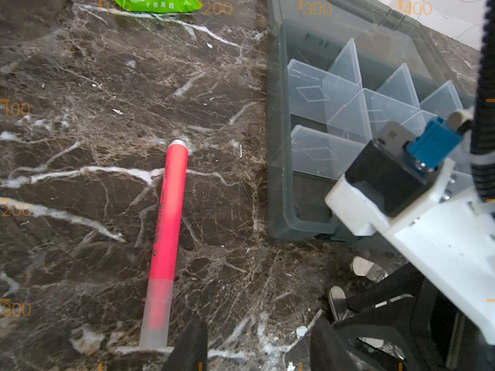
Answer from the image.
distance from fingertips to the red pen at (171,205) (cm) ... 11
